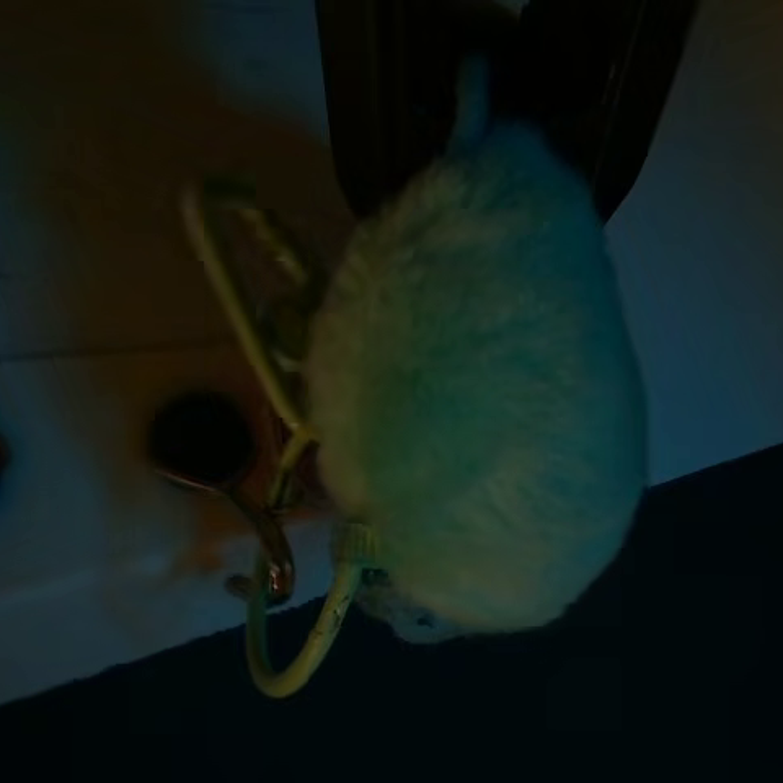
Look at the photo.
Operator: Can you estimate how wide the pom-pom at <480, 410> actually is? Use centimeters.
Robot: 3.6cm
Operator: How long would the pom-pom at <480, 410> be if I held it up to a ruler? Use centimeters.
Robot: 5.1cm
